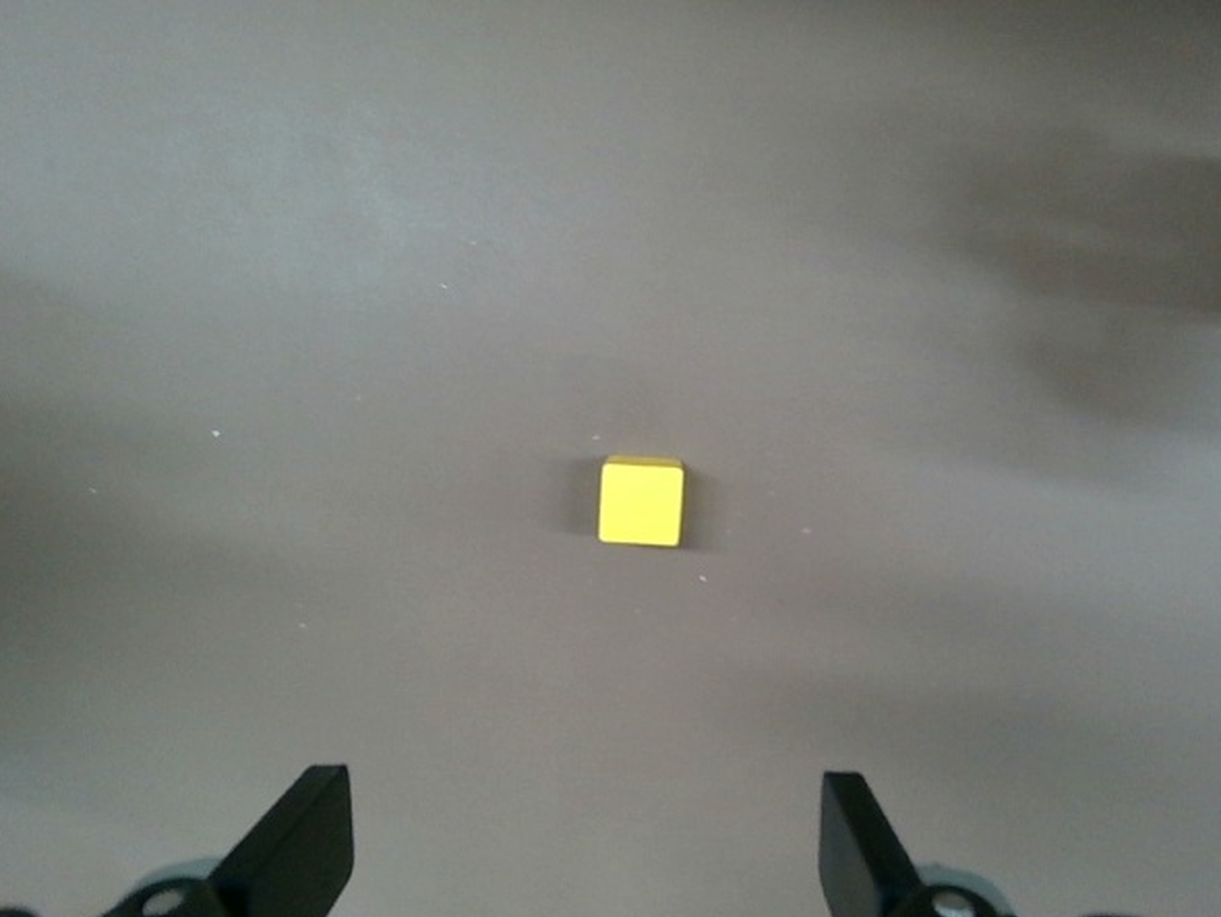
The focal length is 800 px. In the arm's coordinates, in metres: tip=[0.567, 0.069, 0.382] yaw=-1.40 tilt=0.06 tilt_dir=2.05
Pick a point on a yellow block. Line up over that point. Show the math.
Yellow block: at (638, 487)
Going straight down, the gripper lands at: (657, 521)
Gap right in the image ≈ -0.012 m
Gap up in the image ≈ 0.021 m
Image right, in the arm's axes = (cos(yaw), sin(yaw)) = (cos(-1.40), sin(-1.40)) = (0.170, -0.985)
Image up, in the arm's axes = (-sin(yaw), cos(yaw)) = (0.985, 0.170)
Move = gap right · image right + gap up · image up = -0.012 · (0.170, -0.985) + 0.021 · (0.985, 0.170) = (0.019, 0.015) m
Goal = tip + move = (0.567, 0.069) + (0.019, 0.015) = (0.586, 0.084) m
Distance to move = √(0.019² + 0.015²) = 0.024 m
Already lined up (within 0.02 m)? 0.024 ≥ 0.02, so no
